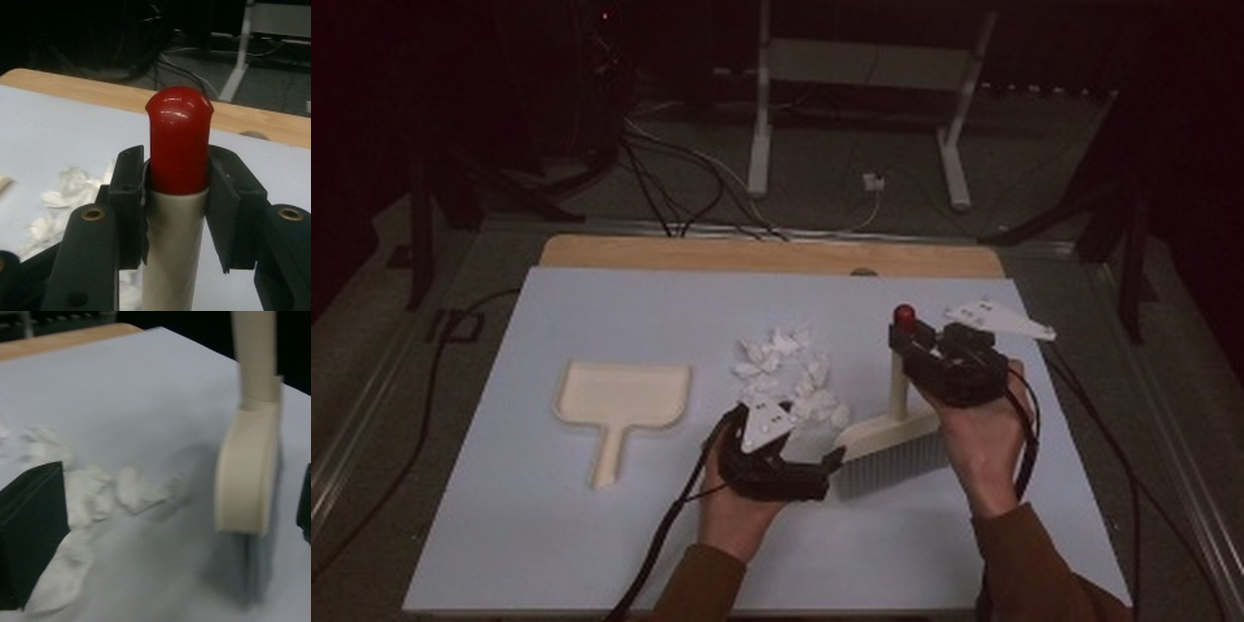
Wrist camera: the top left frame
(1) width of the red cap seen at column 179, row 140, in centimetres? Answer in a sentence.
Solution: The red cap seen at column 179, row 140 has a width of 1.7 cm.
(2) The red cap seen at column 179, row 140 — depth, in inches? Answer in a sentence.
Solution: The red cap seen at column 179, row 140 lies at roughly 3.2 in from the camera.
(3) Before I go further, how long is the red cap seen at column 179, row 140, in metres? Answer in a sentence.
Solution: Measured along its longest side, the red cap seen at column 179, row 140 is about 0.033 m.
